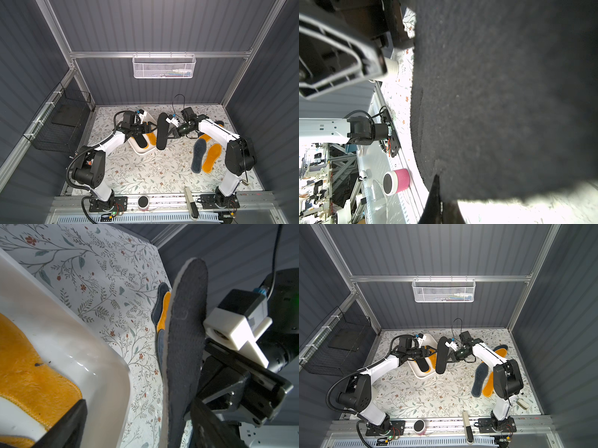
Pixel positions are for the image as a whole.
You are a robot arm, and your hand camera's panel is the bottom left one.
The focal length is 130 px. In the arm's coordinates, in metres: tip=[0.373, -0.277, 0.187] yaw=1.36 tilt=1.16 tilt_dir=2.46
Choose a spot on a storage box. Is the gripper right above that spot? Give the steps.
Storage box: at (105, 356)
Going straight down, the gripper lands at: (62, 405)
Offset right in the image ≈ 0.035 m
Offset up in the image ≈ 0.067 m
Image right, in the arm's axes = (cos(yaw), sin(yaw)) = (cos(1.36), sin(1.36)) = (0.209, 0.978)
Image up, in the arm's axes = (-sin(yaw), cos(yaw)) = (-0.978, 0.209)
Move = offset right × image right + offset up × image up = 0.035 × (0.209, 0.978) + 0.067 × (-0.978, 0.209) = (-0.058, 0.048) m
New position = tip + move = (0.373, -0.277) + (-0.058, 0.048) = (0.315, -0.229) m
Length of the move = √((-0.058)² + 0.048²) = 0.075 m
Lined up (within 0.02 m)? 0.075 ≥ 0.02, so no
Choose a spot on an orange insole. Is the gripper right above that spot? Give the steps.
Orange insole: at (2, 356)
Going straight down, the gripper lands at: (62, 405)
Offset right in the image ≈ -0.082 m
Offset up in the image ≈ 0.049 m
Image right, in the arm's axes = (cos(yaw), sin(yaw)) = (cos(1.36), sin(1.36)) = (0.209, 0.978)
Image up, in the arm's axes = (-sin(yaw), cos(yaw)) = (-0.978, 0.209)
Move = offset right × image right + offset up × image up = -0.082 × (0.209, 0.978) + 0.049 × (-0.978, 0.209) = (-0.065, -0.070) m
New position = tip + move = (0.373, -0.277) + (-0.065, -0.070) = (0.308, -0.347) m
Length of the move = √((-0.065)² + (-0.070)²) = 0.096 m
Lined up (within 0.02 m)? 0.096 ≥ 0.02, so no
